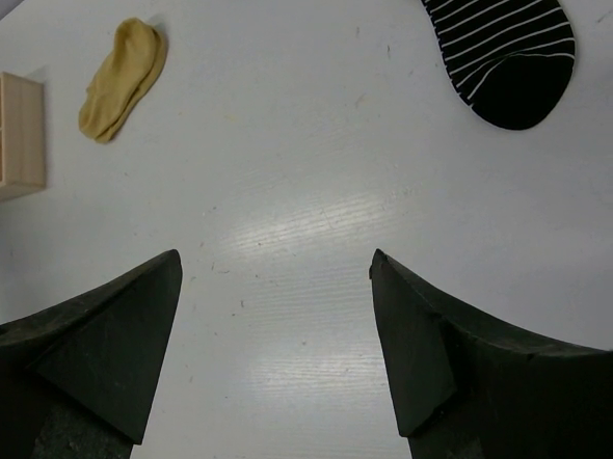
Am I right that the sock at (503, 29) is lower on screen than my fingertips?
No.
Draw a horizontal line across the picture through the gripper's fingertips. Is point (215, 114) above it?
Yes.
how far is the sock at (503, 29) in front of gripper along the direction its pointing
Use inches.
Close to 8.5 in.
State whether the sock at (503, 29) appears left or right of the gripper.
Right, as far as I can tell.
